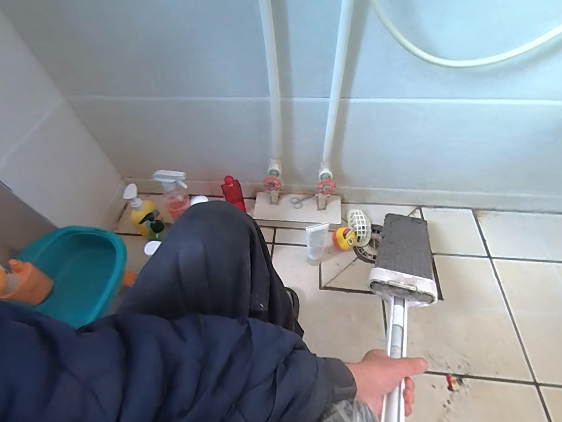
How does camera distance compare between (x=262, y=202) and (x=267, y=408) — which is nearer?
(x=267, y=408)

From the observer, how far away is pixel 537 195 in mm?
807

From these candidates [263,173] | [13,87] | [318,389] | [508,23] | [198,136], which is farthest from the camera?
[263,173]

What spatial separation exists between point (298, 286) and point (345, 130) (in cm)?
42.5

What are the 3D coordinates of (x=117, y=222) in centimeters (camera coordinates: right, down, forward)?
(-51.0, 3.5, 89.2)

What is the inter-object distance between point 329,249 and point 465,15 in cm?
59.2

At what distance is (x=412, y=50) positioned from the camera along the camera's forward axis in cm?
54.6

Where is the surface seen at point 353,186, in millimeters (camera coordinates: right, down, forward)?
(220, -75, 872)

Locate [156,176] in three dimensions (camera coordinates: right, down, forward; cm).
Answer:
(-31.3, -8.7, 72.0)

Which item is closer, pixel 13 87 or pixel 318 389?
pixel 318 389

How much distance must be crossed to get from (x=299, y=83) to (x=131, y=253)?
0.69 meters

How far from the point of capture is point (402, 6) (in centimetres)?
49.7

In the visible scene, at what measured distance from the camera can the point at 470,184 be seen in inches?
32.21

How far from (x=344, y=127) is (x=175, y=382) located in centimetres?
62.2

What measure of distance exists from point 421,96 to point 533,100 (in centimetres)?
23.7

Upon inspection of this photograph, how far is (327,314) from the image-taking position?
2.436ft

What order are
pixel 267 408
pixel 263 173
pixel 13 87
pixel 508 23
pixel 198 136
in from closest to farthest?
pixel 267 408 < pixel 508 23 < pixel 13 87 < pixel 198 136 < pixel 263 173

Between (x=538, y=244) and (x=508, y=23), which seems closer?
(x=508, y=23)

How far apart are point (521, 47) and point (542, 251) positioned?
1.874 feet

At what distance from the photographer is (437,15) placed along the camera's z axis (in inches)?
19.96

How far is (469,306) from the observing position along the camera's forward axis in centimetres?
71.3

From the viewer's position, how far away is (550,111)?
0.62m

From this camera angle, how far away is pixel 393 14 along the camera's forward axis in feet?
1.65
